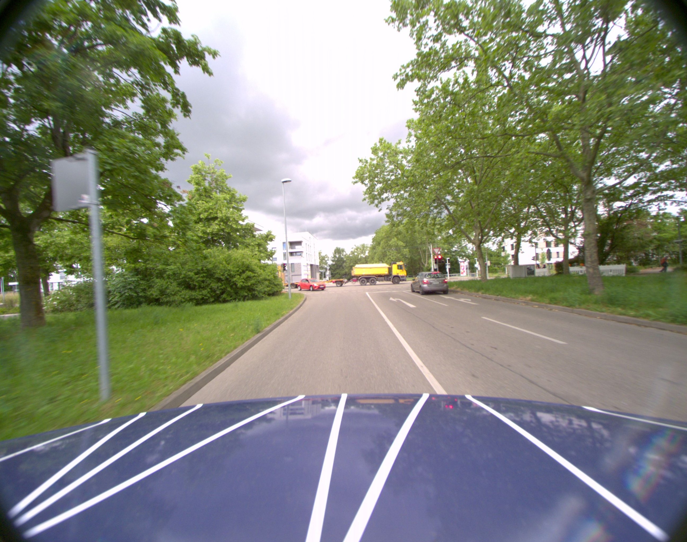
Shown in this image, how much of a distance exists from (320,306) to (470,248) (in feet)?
252

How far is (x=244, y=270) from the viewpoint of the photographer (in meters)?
15.0

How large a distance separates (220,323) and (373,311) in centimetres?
605

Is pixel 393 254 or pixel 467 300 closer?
pixel 467 300

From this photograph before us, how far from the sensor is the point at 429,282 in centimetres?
1586

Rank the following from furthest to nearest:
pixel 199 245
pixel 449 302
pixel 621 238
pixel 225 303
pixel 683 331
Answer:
1. pixel 621 238
2. pixel 225 303
3. pixel 449 302
4. pixel 199 245
5. pixel 683 331

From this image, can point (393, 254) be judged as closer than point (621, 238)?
No

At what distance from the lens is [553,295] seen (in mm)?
10211

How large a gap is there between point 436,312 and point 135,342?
9.73 m

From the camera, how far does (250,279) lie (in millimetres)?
16839

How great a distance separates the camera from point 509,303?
11.1 metres

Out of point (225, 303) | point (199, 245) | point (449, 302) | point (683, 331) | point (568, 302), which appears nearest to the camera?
point (683, 331)

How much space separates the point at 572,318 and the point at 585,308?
622 mm

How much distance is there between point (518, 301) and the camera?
10752mm

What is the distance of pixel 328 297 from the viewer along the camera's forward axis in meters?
19.0

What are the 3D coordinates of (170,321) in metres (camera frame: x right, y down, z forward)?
(-5.95, 1.64, 8.20)

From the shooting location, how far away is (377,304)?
43.5ft

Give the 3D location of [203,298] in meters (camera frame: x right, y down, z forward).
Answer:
(-9.56, 1.71, 16.30)

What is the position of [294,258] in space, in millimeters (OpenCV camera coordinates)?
(-14162, -4161, 67173)

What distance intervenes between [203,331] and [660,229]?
4631 centimetres

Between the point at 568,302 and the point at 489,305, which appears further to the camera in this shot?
the point at 489,305

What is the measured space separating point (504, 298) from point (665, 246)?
36.9m

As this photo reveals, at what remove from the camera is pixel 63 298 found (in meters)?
13.9
